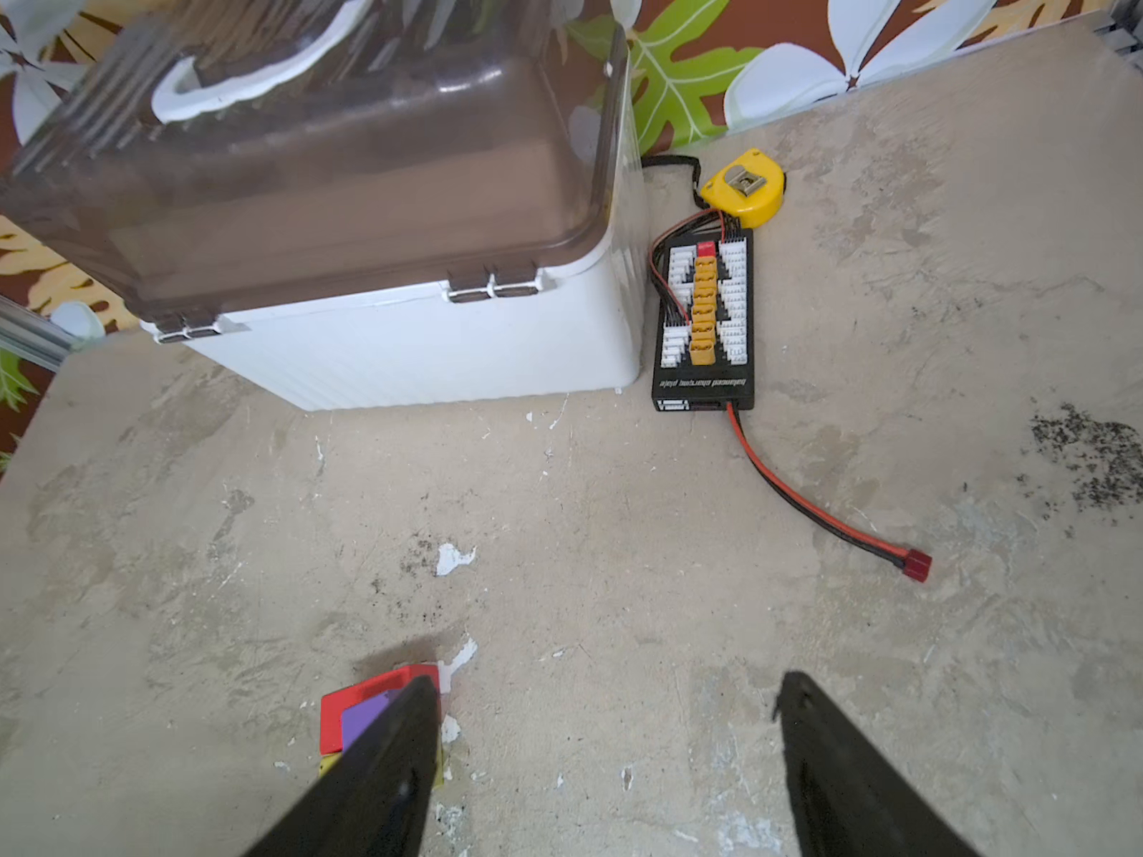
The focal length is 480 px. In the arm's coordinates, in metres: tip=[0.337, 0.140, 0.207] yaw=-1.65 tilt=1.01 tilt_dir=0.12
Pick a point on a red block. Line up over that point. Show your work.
Red block: at (337, 702)
Going straight down, the gripper lands at: (708, 711)
Gap right in the picture: about -0.213 m
Gap up in the picture: about 0.004 m
Picture right, in the arm's axes = (cos(yaw), sin(yaw)) = (cos(-1.65), sin(-1.65)) = (-0.079, -0.997)
Picture up, in the arm's axes = (-sin(yaw), cos(yaw)) = (0.997, -0.079)
Move = gap right * picture right + gap up * picture up = -0.213 * (-0.079, -0.997) + 0.004 * (0.997, -0.079) = (0.021, 0.212) m
Target = tip + move = (0.337, 0.140) + (0.021, 0.212) = (0.358, 0.352) m
Length of the move = sqrt(0.021^2 + 0.212^2) = 0.213 m
Lined up already (within 0.02 m)? 0.213 >= 0.02, so no
